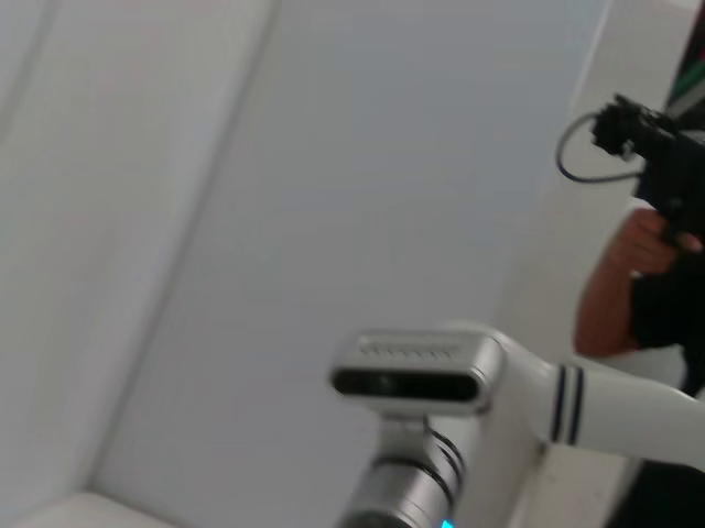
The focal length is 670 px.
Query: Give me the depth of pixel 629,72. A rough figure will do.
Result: 178 centimetres
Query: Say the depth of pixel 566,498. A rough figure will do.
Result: 166 centimetres
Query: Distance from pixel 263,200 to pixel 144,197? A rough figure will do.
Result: 17 centimetres
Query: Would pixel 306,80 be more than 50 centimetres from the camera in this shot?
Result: yes
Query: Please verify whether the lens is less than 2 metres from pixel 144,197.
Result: yes
